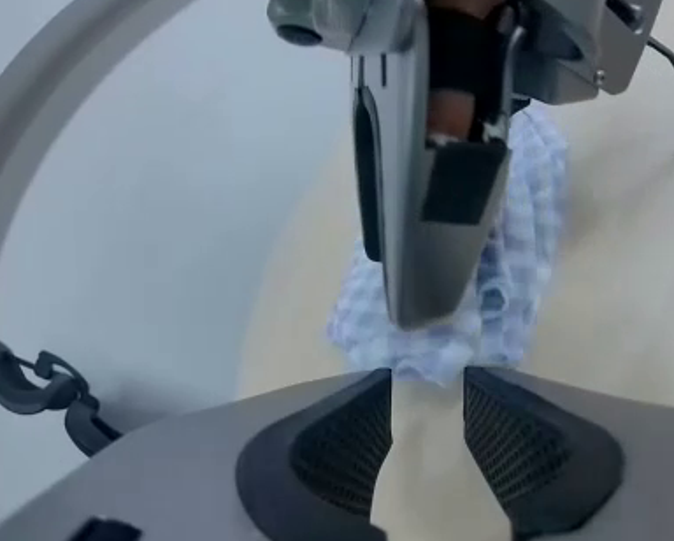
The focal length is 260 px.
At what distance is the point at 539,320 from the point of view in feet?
0.409

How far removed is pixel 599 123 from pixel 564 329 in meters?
0.173

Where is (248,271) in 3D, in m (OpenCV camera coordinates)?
(-0.260, 0.005, 0.812)

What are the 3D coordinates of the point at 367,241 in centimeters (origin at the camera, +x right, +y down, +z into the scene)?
(1.6, -1.5, 14.1)

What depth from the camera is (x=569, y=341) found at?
0.353 feet

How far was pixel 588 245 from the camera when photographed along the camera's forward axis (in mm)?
112

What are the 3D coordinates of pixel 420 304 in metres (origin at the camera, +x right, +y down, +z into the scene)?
(0.034, 0.015, 0.109)

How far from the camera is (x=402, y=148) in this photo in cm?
7.7

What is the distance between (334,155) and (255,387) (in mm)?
445

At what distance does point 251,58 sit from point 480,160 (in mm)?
977

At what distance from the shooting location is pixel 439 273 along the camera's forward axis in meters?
0.099

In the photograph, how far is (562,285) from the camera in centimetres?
11.9

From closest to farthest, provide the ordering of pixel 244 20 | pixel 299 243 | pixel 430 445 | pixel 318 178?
pixel 430 445
pixel 299 243
pixel 318 178
pixel 244 20

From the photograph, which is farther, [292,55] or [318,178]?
[292,55]

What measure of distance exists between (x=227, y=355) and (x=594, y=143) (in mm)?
909

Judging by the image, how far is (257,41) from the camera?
28.73 inches

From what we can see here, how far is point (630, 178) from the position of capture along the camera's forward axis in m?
0.097

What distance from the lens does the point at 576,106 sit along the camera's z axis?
14.3 cm

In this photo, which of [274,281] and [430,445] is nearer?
[430,445]

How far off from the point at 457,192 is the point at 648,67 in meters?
0.268

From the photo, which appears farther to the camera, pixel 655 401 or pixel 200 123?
pixel 200 123

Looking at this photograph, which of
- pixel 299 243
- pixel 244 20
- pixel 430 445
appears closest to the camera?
pixel 430 445

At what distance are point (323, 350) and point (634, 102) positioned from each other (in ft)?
1.209
